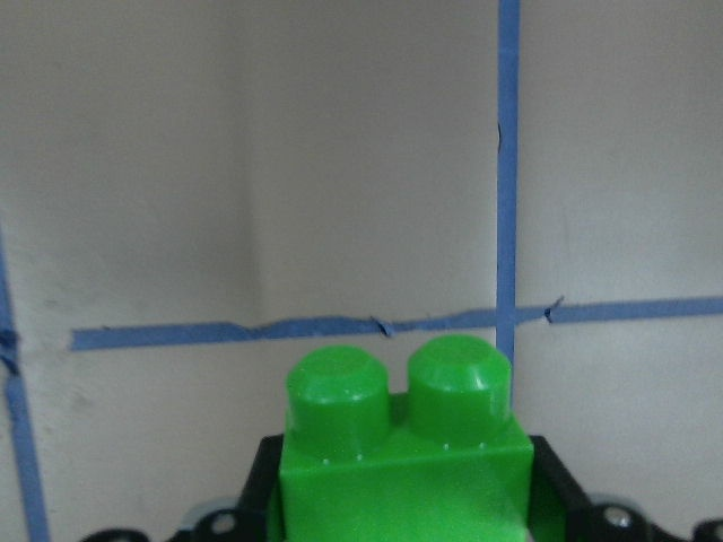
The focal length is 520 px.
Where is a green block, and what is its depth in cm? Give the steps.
Location: (425, 463)
Edge pixels: (285, 438), (528, 438)
Span in the image = 528 − 285 = 243 px
Actual span ≈ 6.2 cm
Distance from the camera = focal length × actual span / span in the image = 520 × 6.2 / 243 = 13.3 cm
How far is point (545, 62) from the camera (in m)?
0.247
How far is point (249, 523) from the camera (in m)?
0.109
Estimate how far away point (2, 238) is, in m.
0.232
